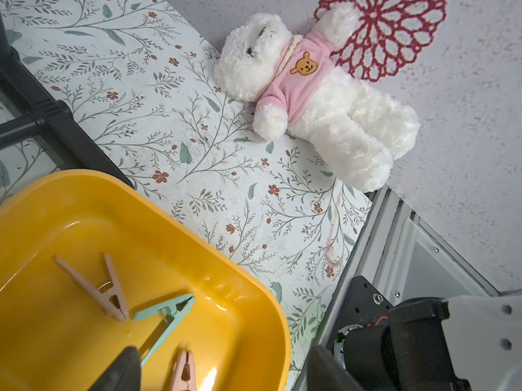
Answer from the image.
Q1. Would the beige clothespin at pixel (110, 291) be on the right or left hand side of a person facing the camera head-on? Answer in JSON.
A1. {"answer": "right"}

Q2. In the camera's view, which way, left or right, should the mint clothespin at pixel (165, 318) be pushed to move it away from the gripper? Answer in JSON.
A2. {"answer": "left"}

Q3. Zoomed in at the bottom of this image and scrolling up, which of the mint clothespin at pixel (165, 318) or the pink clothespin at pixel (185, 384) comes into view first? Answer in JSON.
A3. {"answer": "the pink clothespin"}

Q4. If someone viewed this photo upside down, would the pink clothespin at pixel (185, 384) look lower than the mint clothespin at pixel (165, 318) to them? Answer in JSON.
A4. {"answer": "no"}

